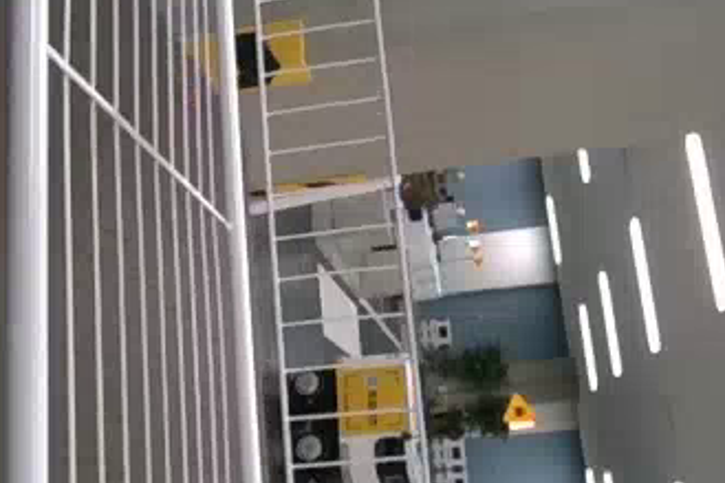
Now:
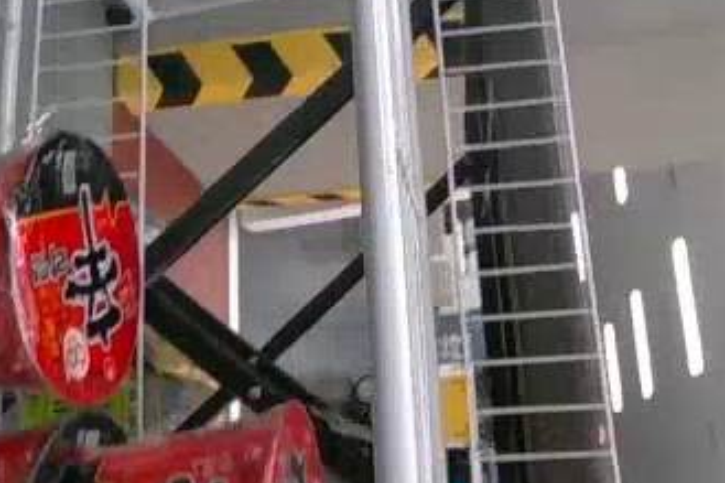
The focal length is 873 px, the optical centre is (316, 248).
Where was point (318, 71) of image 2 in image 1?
hidden
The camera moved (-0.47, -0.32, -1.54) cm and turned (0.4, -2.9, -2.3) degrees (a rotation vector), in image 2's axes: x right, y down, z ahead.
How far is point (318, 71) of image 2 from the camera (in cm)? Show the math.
Same point in image 1: hidden, so can't triangulate
Estimated depth ≈ 171.8 cm
